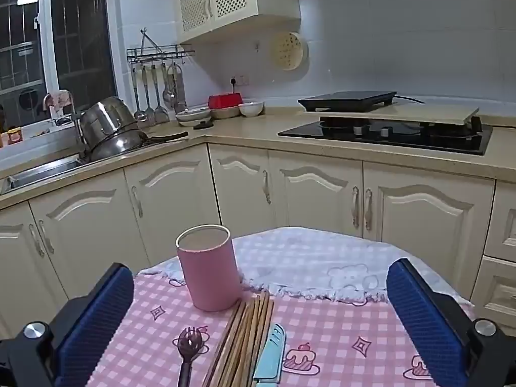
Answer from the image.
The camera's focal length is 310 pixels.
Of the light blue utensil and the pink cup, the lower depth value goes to the light blue utensil.
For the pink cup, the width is eight centimetres.
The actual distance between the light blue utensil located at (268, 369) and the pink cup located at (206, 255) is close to seventeen centimetres.
